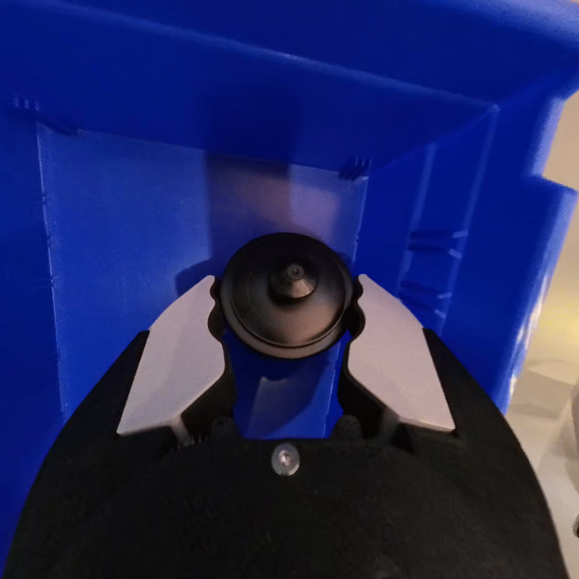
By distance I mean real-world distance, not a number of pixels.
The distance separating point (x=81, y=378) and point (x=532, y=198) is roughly twenty-four centimetres.
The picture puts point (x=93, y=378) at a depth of sixteen centimetres.
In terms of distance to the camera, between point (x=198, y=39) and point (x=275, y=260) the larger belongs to point (x=275, y=260).
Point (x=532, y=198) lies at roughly seven centimetres from the camera.
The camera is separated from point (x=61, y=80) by nine centimetres.
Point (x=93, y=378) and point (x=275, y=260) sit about fifteen centimetres from each other.
